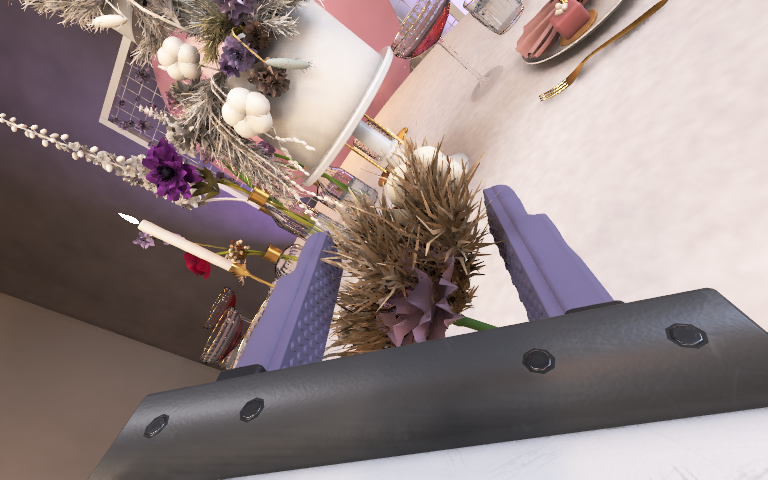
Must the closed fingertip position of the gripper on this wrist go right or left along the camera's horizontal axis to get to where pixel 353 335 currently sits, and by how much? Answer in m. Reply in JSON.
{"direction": "left", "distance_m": 0.025}

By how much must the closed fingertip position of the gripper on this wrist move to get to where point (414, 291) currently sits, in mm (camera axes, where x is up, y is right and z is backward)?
(-22, 0, 27)

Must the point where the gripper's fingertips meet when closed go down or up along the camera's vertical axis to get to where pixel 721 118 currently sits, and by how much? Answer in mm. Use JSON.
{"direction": "up", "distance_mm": 87}

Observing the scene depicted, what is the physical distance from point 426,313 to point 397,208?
0.149 feet

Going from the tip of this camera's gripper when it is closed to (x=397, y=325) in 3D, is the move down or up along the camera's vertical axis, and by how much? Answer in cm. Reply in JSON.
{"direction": "down", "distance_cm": 3.6}

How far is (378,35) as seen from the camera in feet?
4.453

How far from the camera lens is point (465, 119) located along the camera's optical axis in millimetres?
665

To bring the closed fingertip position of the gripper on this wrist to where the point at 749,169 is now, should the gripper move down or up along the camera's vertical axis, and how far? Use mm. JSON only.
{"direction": "up", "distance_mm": 42}

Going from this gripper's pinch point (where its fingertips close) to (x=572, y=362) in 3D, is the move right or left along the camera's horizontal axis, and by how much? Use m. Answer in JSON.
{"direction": "right", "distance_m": 0.018}

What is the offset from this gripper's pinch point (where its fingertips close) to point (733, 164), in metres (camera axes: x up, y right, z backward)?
(0.048, 0.229, -0.092)

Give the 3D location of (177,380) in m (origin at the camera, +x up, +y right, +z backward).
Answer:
(-1.127, -1.656, -2.852)

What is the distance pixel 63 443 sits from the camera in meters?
2.214

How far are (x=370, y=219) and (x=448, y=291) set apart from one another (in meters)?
0.049

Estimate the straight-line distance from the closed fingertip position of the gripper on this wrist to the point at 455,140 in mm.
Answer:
548

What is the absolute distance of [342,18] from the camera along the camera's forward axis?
4.340 ft

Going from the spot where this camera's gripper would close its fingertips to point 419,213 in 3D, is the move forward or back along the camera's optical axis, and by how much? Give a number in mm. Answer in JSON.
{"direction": "back", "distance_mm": 26}

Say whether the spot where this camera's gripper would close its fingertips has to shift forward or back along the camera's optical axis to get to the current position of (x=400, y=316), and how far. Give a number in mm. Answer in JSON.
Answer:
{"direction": "back", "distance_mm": 20}

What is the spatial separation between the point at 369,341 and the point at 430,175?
0.076 meters

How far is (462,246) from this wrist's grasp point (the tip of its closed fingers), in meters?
0.032

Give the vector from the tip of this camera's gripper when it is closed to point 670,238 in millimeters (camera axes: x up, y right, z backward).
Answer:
(-3, 194, -102)
